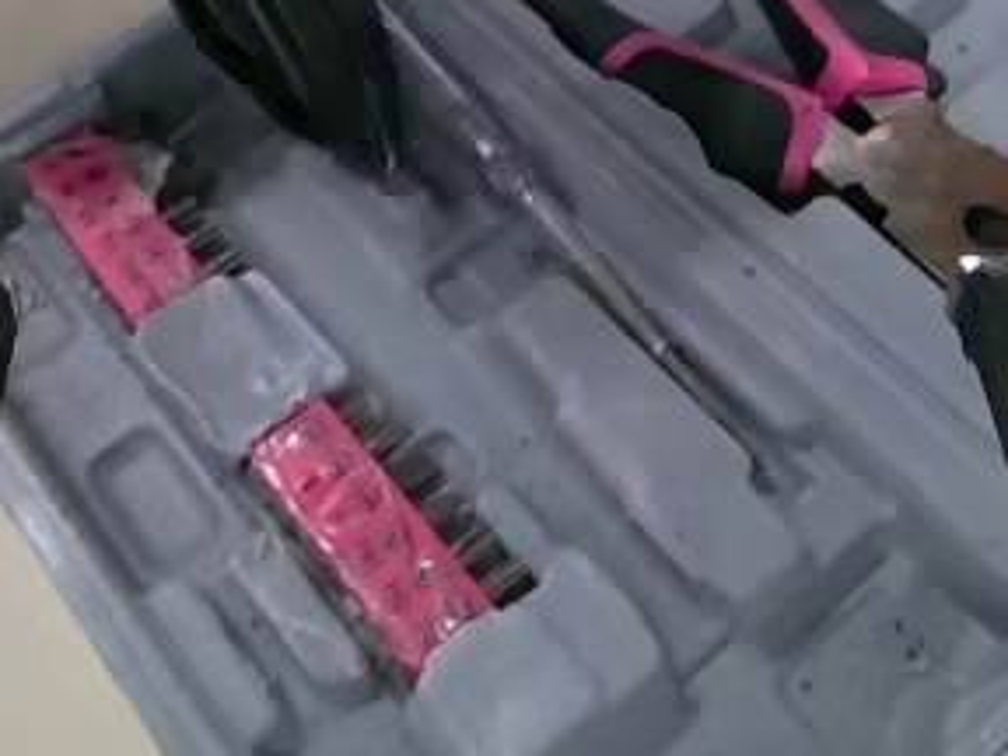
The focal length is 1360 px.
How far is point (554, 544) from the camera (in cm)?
21.6
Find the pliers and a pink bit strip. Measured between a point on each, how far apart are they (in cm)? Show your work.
Pliers: at (950, 197), depth ≈ 23.9 cm
Pink bit strip: at (127, 246), depth ≈ 25.2 cm
Offset across the image ≈ 14.8 cm
Depth offset = 25.2 - 23.9 = 1.3 cm
Straight-line distance = sqrt(offset across the image^2 + depth offset^2) = sqrt(14.8^2 + 1.3^2) = 14.9 cm
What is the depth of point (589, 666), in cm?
20.2
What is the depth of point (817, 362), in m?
0.224
